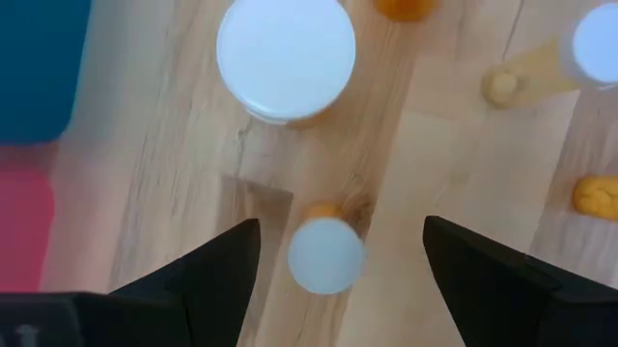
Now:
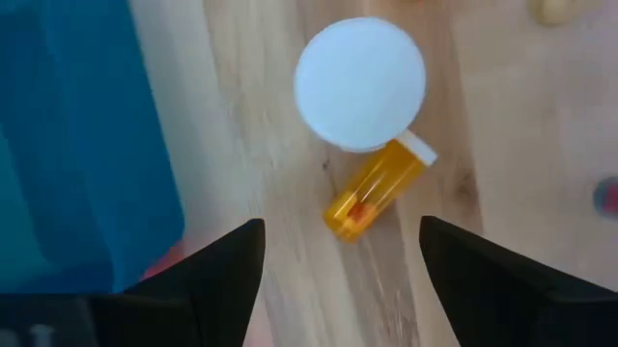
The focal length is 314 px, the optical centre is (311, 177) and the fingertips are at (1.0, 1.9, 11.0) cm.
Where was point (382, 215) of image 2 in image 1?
[275, 205]
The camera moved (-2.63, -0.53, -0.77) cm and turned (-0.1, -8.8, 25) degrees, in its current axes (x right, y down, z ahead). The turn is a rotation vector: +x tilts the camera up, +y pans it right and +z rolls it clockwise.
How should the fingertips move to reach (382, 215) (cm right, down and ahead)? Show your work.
In image 1: (275, 205)
Lens distortion: small
Without the rotation = (275, 205) rotated by (0.1, 8.8, -25) degrees = (337, 207)
Shift in x = 337 - 382 = -45 px
Pixels from centre = 337 - 311 = 26 px
Depth = (focal length · move right - pixels from centre · move ahead) / shift = (314 · (-2.63) - 26 · (-0.77)) / (-45) = (-825.82 - (-20.02)) / (-45) = -805.8 / (-45) = 17.9 cm
Right of the camera = (x - centre x) · depth / focal length = (382 - 311) · 17.9 / 314 = 4.0 cm
Down from the camera = (y - centre y) · depth / focal length = (215 - 177) · 17.9 / 314 = 2.2 cm
Offset = (right, down, depth) - fingertips = (4.0, 2.2, 17.9) - (1.0, 1.9, 11.0) = (3.0, 0.3, 6.9) cm
Would closing now pinch that exact spot? no
